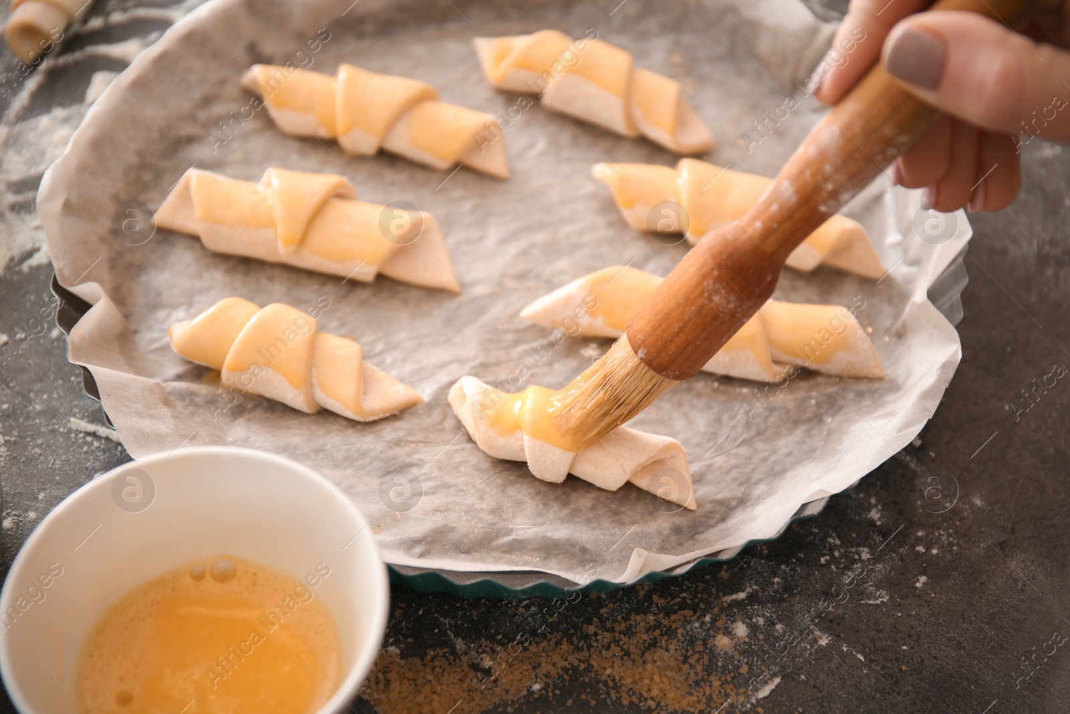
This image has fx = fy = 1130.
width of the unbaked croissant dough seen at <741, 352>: 2.8 centimetres
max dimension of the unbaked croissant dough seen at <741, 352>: 10.9 centimetres
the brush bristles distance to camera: 30.0 centimetres
